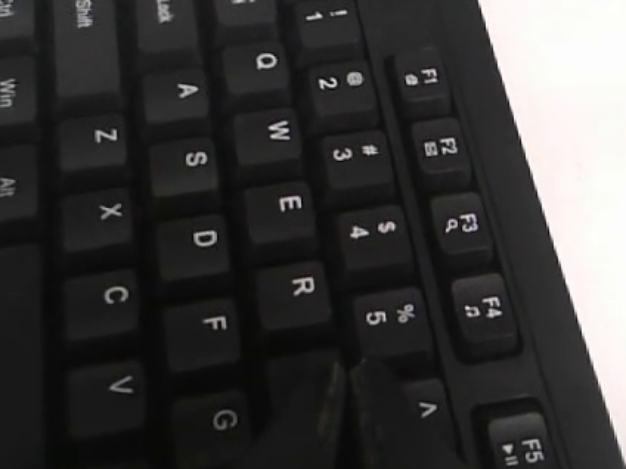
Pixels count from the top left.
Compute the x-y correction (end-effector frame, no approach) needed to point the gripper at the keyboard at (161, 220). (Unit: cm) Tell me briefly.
Shift it 3.9 cm to the left and 2.5 cm up.

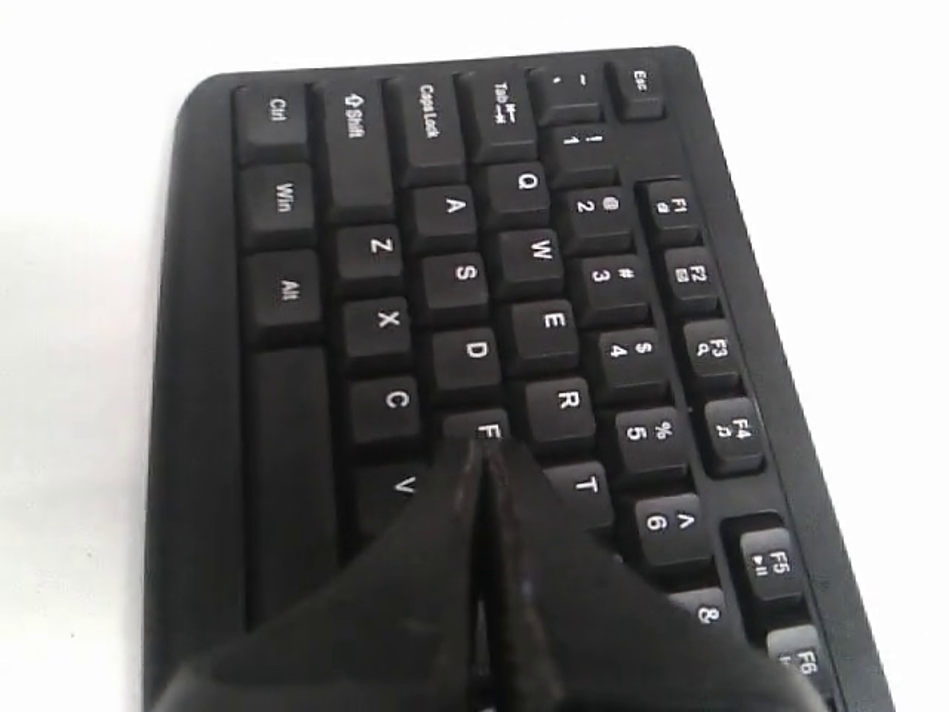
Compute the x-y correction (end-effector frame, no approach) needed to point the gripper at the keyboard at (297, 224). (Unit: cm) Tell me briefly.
Shift it 4.2 cm to the left and 3.6 cm up.

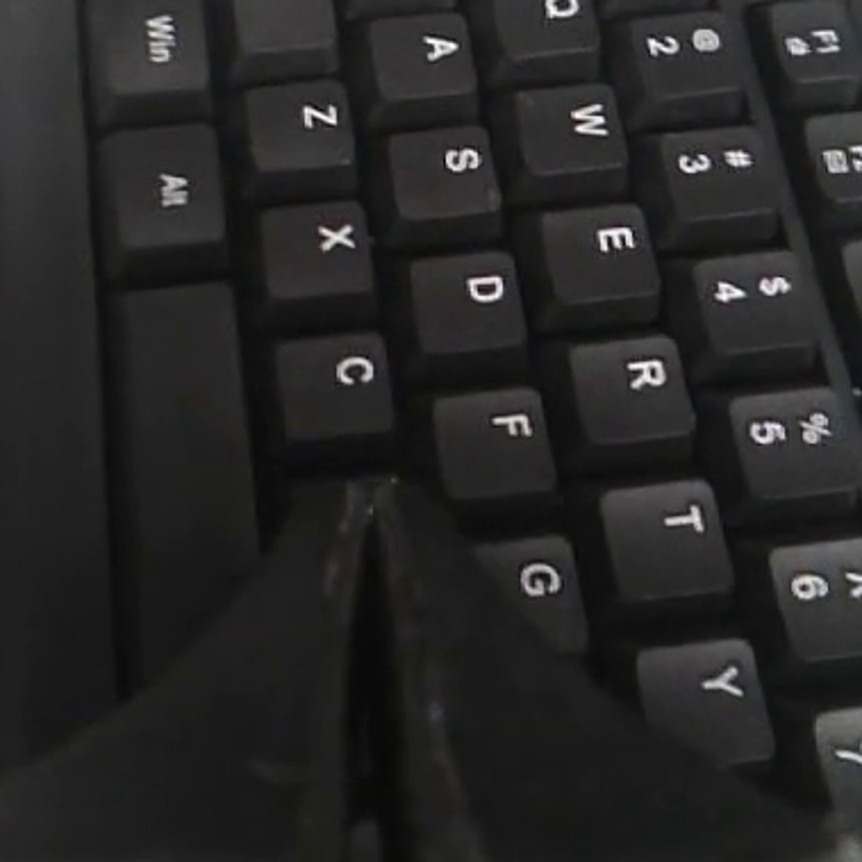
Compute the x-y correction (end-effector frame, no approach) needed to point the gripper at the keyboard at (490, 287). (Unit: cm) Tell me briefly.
Shift it 1.7 cm to the right and 2.4 cm up.

